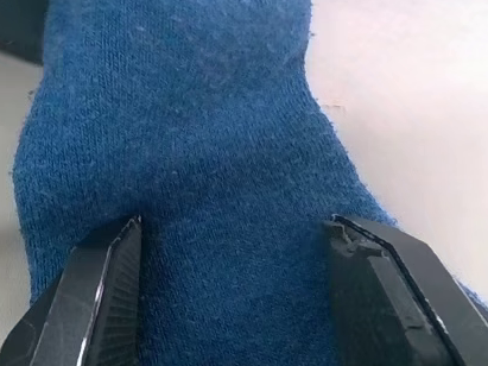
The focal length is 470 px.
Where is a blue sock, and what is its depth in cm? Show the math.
Location: (176, 114)
Opposite edges: (14, 183), (361, 183)
Apparent span = 361 - 14 = 347 px
Physical span ≈ 7.3 cm
Depth = focal length × physical span / apparent span = 470 × 7.3 / 347 = 9.9 cm
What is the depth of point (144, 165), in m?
0.094
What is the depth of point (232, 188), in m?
0.100
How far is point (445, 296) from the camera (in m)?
0.064
